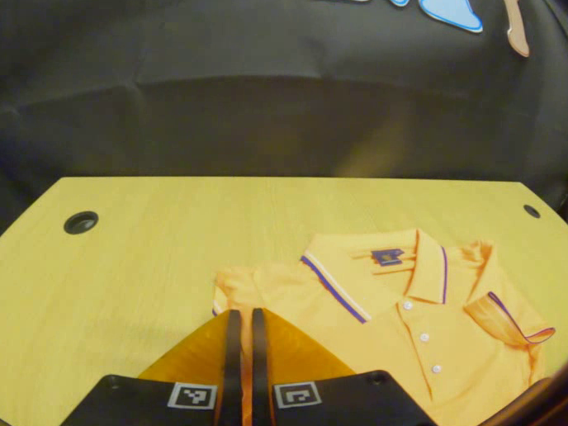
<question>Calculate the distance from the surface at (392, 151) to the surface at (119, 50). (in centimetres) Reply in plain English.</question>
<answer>The vector from the surface at (392, 151) to the surface at (119, 50) has a length of 53.5 centimetres.</answer>
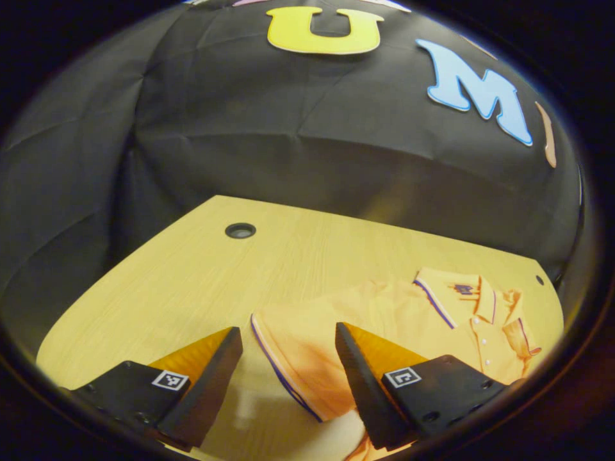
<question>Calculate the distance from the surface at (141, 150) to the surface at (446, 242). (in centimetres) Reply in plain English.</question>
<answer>The vector from the surface at (141, 150) to the surface at (446, 242) has a length of 95.3 centimetres.</answer>
